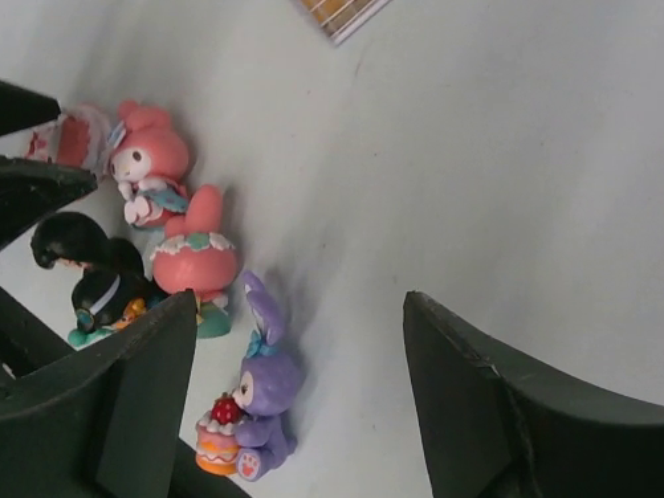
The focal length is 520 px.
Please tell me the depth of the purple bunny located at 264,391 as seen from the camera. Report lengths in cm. 23.2 centimeters
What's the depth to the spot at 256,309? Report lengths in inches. 9.5 inches
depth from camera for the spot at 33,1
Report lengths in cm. 35.6 centimeters
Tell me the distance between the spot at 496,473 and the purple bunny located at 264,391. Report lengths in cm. 16.4 centimeters
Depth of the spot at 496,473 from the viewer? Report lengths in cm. 8.0 centimeters
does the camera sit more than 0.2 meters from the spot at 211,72 Yes
